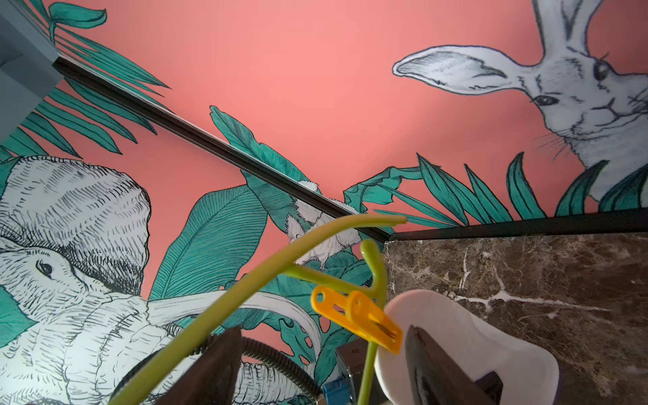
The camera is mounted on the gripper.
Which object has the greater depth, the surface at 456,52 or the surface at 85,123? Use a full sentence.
Of the surface at 456,52 and the surface at 85,123, the camera is farther from the surface at 85,123.
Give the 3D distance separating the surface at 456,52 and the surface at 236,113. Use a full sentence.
A straight line from the surface at 456,52 to the surface at 236,113 would be 39.6 cm long.
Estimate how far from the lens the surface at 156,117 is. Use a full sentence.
The camera sees the surface at 156,117 at a depth of 58.5 cm.
